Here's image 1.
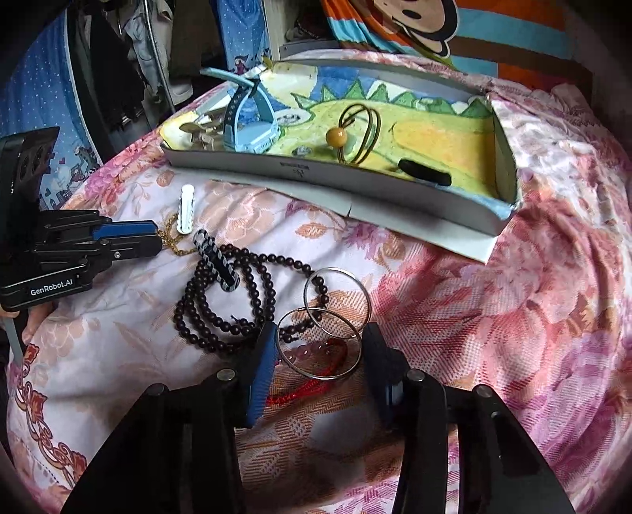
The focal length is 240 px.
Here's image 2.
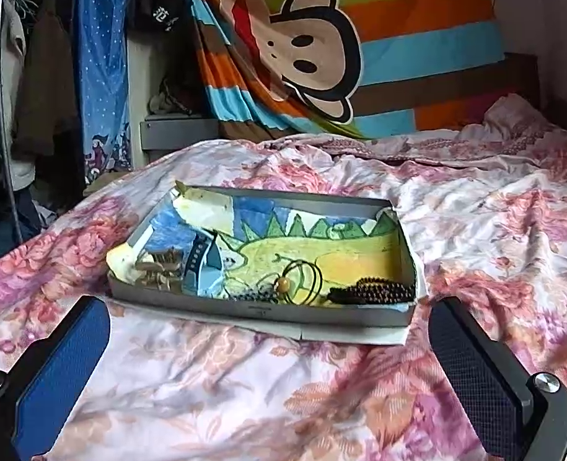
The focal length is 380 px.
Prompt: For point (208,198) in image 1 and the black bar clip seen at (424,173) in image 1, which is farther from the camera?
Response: Point (208,198) in image 1

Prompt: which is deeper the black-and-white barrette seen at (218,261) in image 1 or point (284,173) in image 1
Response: Point (284,173) in image 1

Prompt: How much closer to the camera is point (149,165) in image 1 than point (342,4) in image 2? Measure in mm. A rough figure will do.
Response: 1254 mm

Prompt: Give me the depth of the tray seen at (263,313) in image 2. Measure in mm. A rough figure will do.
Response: About 395 mm

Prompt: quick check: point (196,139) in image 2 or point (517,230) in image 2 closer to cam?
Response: Point (517,230) in image 2

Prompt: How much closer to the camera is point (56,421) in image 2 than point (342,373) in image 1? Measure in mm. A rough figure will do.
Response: 33 mm

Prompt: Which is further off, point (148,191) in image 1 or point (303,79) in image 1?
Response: Point (303,79) in image 1

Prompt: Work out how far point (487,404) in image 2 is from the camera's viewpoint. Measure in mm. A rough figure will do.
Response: About 72 mm

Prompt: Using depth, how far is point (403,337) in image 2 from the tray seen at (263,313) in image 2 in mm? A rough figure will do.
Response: About 150 mm

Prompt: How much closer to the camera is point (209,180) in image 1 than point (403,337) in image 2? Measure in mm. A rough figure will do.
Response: 170 mm

